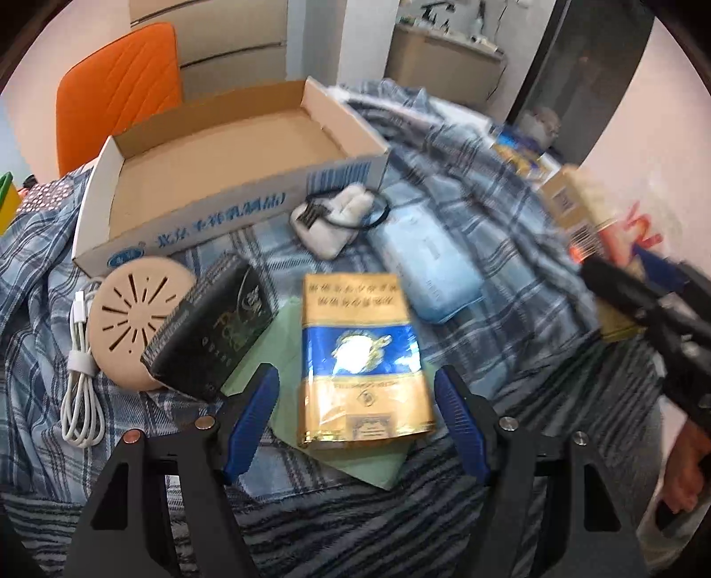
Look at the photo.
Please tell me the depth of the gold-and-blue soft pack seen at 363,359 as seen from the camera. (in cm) I'd estimate 11.4 cm.
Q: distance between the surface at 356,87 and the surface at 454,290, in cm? About 37.3 cm.
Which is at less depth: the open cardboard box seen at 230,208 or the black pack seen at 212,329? The closer one is the black pack.
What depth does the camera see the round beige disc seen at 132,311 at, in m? The camera is 0.116 m from the round beige disc seen at 132,311.
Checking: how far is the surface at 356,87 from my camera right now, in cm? It's 33.1 cm away.
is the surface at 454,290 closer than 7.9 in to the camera Yes
